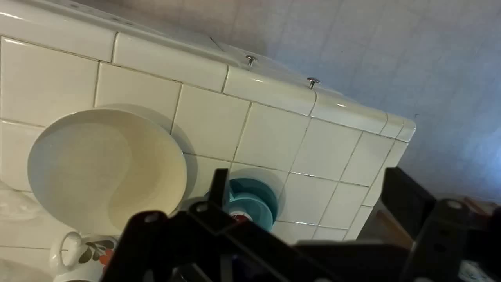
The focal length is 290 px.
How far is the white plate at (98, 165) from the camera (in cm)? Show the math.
True span ≈ 21.3 cm
Edge pixels: (36, 198), (173, 141)
Span in pixels = √((173 - 36)² + (198 - 141)²) = 148 px
Distance = focal length · true span / span in pixels = 290 · 21.3 / 148 = 41.7 cm
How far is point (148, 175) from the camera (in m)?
0.47
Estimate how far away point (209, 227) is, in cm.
10.3
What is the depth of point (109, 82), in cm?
40.4
